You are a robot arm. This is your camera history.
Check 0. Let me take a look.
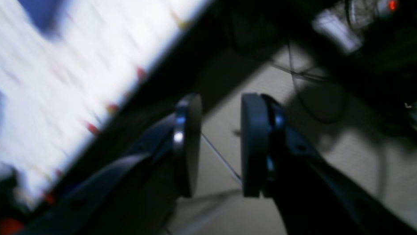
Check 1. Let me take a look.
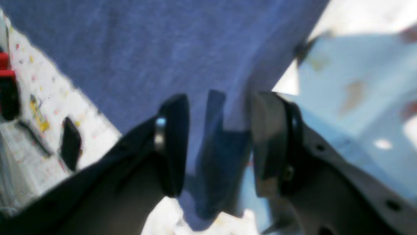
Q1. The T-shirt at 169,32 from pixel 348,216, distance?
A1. ~5.0 inches

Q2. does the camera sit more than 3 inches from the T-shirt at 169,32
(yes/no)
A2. Yes

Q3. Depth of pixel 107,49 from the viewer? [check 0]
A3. ~8.3 inches

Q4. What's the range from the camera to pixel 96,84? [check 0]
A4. ~8.8 inches

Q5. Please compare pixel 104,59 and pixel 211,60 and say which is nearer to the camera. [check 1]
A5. Pixel 211,60

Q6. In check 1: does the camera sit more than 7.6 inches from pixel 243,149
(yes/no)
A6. No

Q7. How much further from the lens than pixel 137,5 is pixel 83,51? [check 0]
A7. ~1.3 inches

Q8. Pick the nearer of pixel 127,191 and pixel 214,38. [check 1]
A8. Pixel 127,191

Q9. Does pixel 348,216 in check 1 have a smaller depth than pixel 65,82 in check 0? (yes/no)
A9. Yes

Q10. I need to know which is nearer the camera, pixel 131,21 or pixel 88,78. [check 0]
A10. Pixel 131,21

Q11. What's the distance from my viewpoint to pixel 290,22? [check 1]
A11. ~3.7 inches

